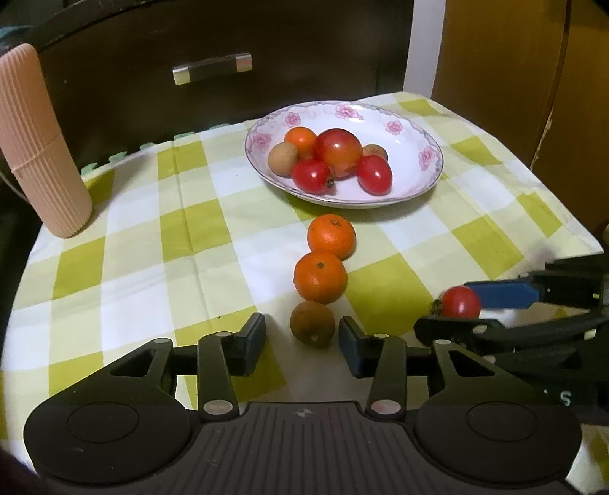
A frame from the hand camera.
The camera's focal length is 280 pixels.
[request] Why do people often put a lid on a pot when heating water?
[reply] A lid keeps the heat in, so the water boils sooner.
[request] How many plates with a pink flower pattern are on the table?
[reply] One plate
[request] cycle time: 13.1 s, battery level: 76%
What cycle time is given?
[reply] The cycle time is 13.1 s.
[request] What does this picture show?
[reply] A robot gripper reaches toward small round fruits on a green and white checked tablecloth, with more produce on a floral plate and another gripper at the right.
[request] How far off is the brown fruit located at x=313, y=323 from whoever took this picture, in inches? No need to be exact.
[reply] approximately 6 in
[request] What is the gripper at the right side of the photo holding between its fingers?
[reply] A small red tomato
